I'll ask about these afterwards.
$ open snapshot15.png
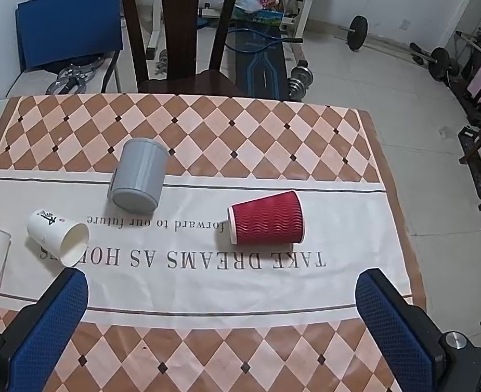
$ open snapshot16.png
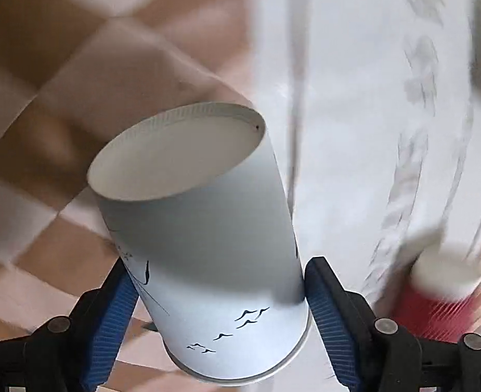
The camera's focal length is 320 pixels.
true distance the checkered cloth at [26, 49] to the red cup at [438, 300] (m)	0.29
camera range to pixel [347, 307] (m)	0.09
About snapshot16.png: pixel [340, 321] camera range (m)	0.08
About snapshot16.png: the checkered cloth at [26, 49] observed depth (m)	0.10
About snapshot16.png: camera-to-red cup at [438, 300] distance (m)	0.20
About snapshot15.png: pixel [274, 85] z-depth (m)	1.69
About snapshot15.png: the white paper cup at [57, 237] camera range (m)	0.41
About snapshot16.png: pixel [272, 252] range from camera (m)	0.09
